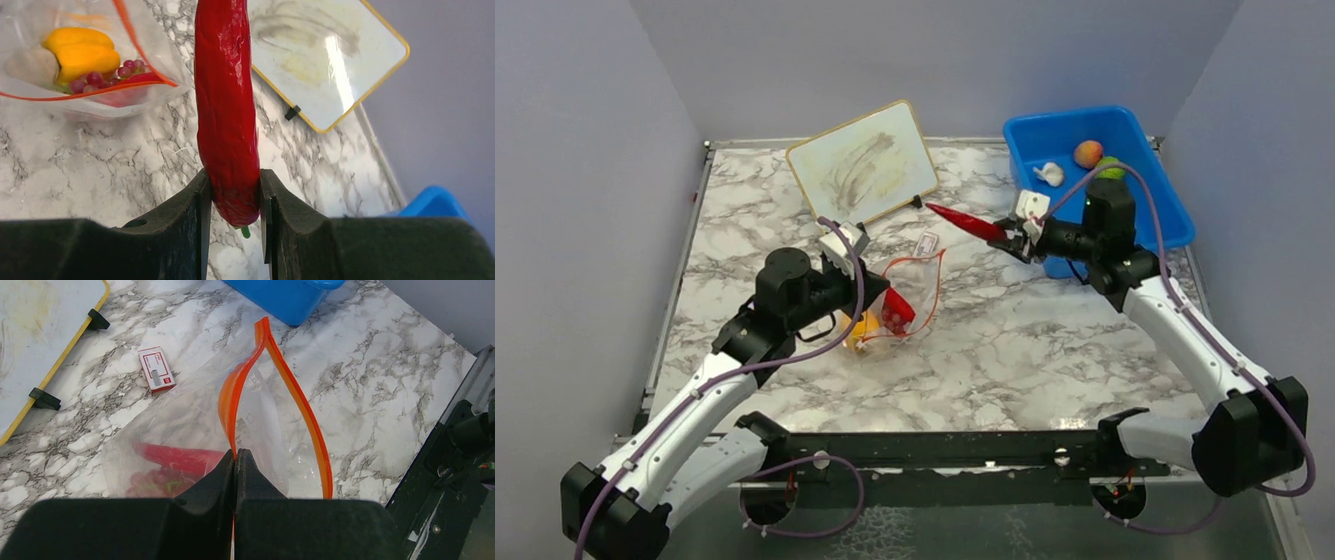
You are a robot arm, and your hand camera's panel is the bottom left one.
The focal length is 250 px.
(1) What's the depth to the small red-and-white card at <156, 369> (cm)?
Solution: 38.0 centimetres
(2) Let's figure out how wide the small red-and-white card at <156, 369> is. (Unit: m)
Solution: 0.038 metres
